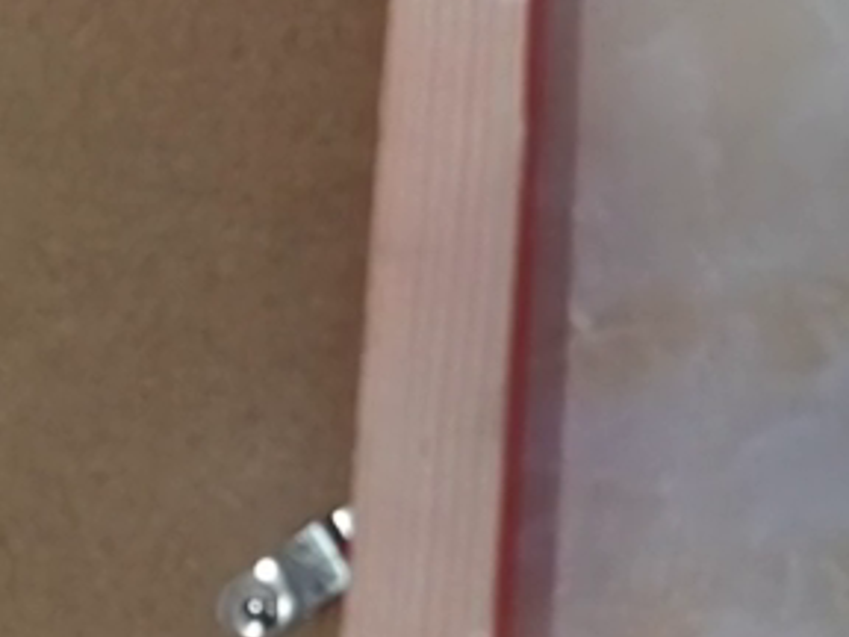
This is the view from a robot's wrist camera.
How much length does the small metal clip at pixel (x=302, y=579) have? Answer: Approx. 1.7 cm
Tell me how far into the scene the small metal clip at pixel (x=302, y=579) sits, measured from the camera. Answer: Approx. 16.6 cm
